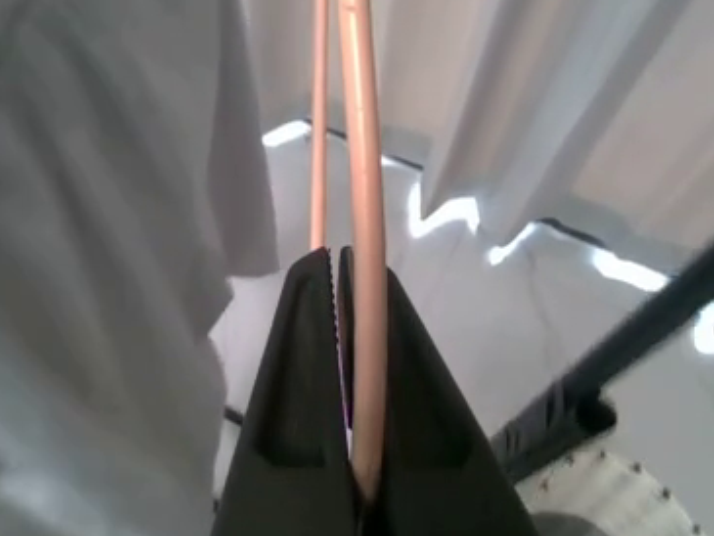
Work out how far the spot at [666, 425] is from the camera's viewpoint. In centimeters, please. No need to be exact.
124 cm
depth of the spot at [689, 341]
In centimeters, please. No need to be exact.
131 cm
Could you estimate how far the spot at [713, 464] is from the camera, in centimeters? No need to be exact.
122 cm
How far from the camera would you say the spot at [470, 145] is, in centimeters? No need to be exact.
124 cm
